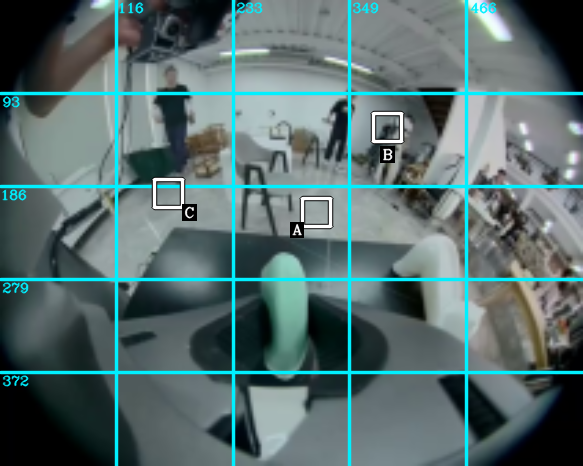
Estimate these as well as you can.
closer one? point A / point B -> point A
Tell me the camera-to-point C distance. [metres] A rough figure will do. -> approx. 1.6 m
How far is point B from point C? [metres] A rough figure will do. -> approx. 4.0 m
